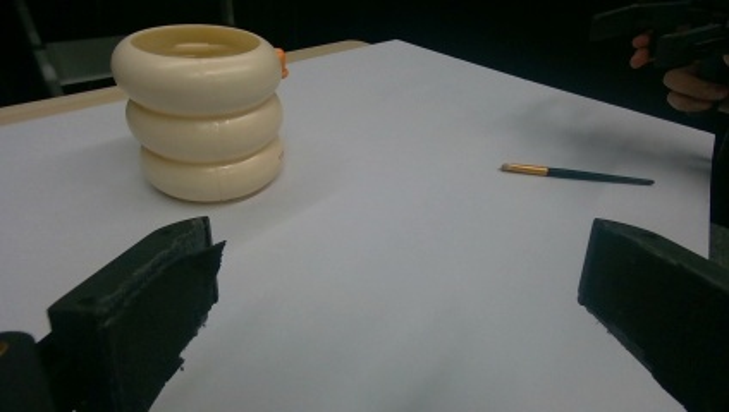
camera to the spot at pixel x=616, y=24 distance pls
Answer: Around 365 mm.
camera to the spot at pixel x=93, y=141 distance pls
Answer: Around 315 mm.
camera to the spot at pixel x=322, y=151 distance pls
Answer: Around 345 mm.
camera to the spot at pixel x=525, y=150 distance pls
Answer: Around 392 mm.
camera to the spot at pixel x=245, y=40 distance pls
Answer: Around 269 mm.
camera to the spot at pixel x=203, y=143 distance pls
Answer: Around 233 mm.
